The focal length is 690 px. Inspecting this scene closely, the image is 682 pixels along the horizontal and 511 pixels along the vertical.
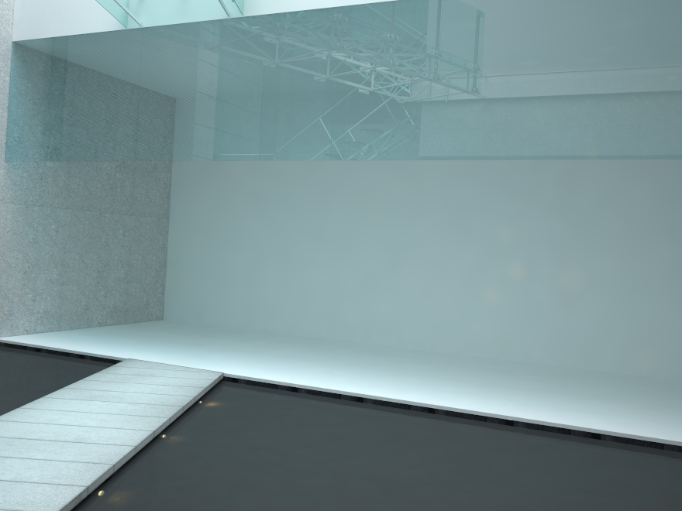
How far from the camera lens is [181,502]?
106 inches

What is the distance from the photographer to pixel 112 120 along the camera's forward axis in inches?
220

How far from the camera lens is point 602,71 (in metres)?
4.02

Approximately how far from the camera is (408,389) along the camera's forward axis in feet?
15.9

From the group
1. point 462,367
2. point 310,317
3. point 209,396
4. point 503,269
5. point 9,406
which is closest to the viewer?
point 9,406

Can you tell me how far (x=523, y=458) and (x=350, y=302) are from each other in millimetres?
3784

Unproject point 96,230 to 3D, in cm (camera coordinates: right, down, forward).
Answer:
(-254, -26, 715)

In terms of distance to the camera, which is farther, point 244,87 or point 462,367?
point 462,367

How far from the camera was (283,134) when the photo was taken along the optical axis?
492cm

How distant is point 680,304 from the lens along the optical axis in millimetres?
5887

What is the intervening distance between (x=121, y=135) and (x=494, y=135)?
9.93ft

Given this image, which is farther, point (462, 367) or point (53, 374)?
point (462, 367)

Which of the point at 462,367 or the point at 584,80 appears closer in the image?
the point at 584,80

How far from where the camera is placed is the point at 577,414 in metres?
4.36

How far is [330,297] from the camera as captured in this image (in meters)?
7.28

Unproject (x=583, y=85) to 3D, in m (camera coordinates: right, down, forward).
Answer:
(1.44, -1.01, 4.06)

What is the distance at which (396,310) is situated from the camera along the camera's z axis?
697 cm

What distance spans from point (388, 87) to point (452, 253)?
2.54 meters

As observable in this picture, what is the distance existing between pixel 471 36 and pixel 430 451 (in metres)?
2.56

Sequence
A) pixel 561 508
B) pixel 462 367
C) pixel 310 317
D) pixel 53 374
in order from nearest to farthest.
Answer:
1. pixel 561 508
2. pixel 53 374
3. pixel 462 367
4. pixel 310 317

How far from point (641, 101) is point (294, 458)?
2.77m

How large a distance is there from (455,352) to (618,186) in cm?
216

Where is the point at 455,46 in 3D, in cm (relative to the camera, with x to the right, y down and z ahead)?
(74, -135, 440)
